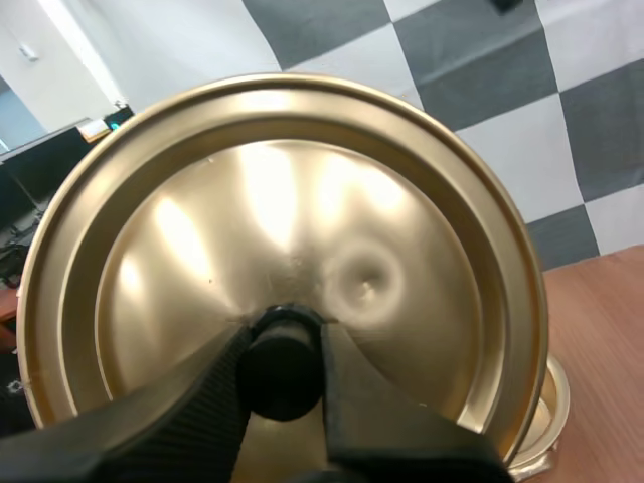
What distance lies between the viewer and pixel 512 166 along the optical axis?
53.9 cm

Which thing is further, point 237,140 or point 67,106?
point 67,106

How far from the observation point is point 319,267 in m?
0.147

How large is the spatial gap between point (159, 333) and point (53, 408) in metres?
0.044

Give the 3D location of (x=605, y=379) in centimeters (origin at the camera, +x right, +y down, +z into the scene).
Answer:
(30.2, 15.3, 42.4)

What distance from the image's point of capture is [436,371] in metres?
0.148

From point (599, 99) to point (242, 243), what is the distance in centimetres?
53.5

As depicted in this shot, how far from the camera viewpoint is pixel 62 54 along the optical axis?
2.901m

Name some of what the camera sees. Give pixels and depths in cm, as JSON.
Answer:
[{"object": "gold lid", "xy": [303, 222], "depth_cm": 14.8}]

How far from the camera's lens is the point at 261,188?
0.148 m

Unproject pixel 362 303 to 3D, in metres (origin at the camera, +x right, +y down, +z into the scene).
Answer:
(0.013, 0.024, 0.147)

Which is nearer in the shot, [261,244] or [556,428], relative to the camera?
[261,244]

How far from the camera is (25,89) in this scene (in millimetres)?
3060

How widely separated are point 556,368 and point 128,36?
67.2 centimetres

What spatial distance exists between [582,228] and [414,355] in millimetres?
521

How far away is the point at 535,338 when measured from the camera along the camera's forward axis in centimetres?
14.2

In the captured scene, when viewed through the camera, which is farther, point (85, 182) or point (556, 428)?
point (556, 428)

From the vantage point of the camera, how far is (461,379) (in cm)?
14.8
